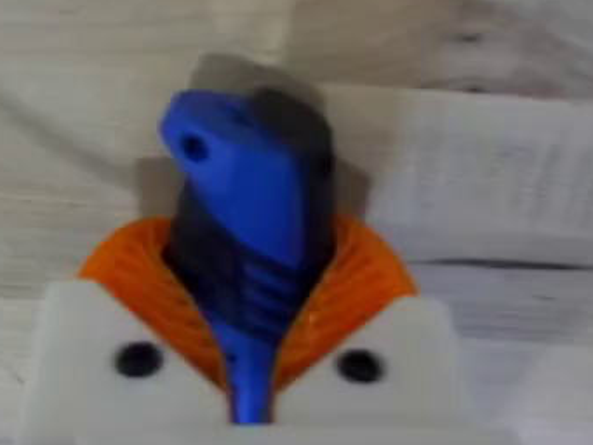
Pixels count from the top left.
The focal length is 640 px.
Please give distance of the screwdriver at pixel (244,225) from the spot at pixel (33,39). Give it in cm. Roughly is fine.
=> 8 centimeters
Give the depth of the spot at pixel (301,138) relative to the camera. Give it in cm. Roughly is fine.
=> 18 centimeters
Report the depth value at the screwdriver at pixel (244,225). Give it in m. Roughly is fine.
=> 0.18 meters
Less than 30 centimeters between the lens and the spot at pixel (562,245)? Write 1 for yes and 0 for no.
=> 1
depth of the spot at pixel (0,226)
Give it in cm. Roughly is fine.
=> 21 centimeters
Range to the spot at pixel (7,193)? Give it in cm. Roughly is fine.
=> 20 centimeters
